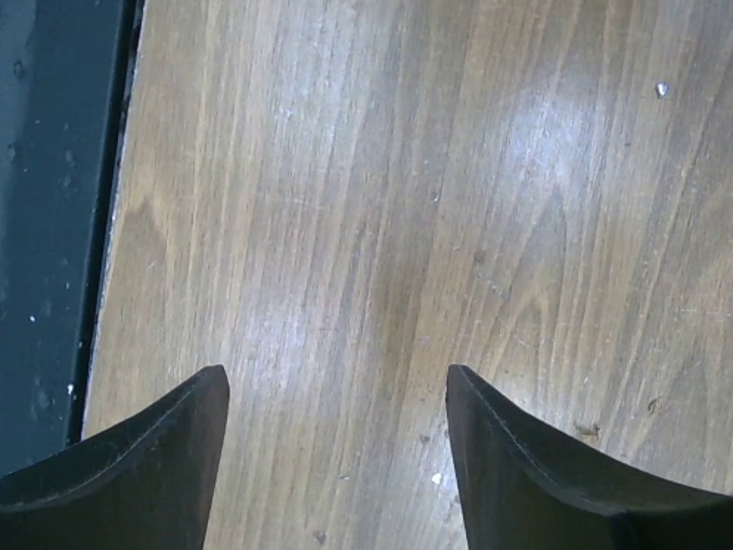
**Under 95 millimeters from the camera, pixel column 540, row 2?**
no

**How far off is pixel column 30, row 136 from pixel column 80, row 463 in mm?**
225 millimeters

**How far is pixel column 30, row 136 from where the picture was taken in mm?**
260 millimeters

**depth of pixel column 248, row 279
Give it in mm.**
249 millimeters

**Please tell me the depth of pixel column 58, row 255 as seen from the camera. Give it in mm.**
261 millimeters

**Along the viewing direction, how far away is pixel column 242, row 170 in mm?**
247 millimeters

